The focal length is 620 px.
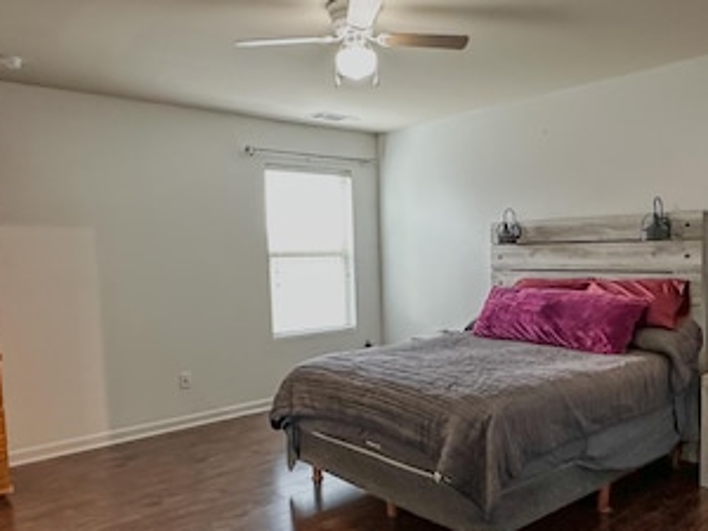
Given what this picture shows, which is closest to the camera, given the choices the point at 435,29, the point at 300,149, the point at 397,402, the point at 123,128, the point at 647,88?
the point at 397,402

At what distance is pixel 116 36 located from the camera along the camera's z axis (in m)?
3.35

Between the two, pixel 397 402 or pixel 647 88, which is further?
pixel 647 88

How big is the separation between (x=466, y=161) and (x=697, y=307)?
7.38 feet

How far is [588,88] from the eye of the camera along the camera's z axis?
422 cm

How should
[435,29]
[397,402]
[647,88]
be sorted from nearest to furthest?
[397,402], [435,29], [647,88]

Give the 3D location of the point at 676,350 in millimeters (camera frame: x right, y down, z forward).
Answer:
(1861, 490, 3325)

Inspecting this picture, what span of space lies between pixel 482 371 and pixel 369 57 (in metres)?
1.56

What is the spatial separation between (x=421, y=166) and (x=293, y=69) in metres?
2.02

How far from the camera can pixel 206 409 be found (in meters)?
5.05

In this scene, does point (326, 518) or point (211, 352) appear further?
point (211, 352)

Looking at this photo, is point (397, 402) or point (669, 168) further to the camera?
point (669, 168)

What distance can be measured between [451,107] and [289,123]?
57.2 inches

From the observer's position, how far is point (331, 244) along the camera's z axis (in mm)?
5905

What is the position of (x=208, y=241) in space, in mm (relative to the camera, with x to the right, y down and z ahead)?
(-1117, -171, 5096)

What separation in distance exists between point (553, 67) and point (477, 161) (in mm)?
1284

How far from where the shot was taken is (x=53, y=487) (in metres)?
3.77

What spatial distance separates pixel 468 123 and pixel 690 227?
2086 mm

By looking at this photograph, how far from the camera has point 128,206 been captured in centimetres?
471

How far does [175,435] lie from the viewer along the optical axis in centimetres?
472

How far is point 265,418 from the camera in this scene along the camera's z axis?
5.07m

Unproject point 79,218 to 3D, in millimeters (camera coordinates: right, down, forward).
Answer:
(-1851, -307, 4500)

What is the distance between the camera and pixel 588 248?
414 cm
